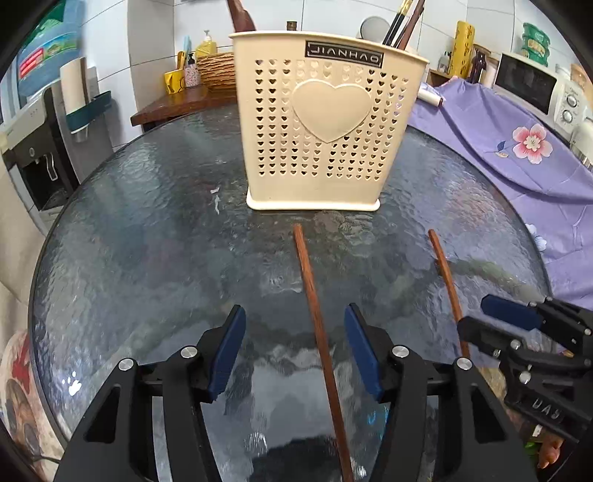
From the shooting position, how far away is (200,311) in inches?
5.71

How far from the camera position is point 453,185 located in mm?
285

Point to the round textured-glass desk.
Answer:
(141,237)

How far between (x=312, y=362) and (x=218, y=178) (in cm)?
21.6

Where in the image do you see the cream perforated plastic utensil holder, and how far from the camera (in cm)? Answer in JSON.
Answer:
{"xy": [322, 122], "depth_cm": 14.6}

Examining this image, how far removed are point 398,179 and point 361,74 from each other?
0.596 ft

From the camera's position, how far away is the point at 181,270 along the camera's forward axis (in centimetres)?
16.5

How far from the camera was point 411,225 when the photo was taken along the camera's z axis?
0.213 metres

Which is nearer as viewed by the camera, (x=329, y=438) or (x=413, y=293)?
(x=329, y=438)

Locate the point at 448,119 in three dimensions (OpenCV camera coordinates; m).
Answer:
(0.483, -0.412, 0.513)

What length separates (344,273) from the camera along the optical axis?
172mm

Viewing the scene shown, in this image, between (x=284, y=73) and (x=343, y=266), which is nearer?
(x=284, y=73)

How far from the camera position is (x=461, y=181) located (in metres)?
0.301

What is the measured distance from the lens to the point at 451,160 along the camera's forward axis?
35.3 centimetres

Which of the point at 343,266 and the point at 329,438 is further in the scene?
the point at 343,266

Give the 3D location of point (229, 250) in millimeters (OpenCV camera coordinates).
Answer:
(-54, 1, 180)

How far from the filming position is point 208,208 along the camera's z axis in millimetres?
211

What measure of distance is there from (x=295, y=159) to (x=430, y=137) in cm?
45.5
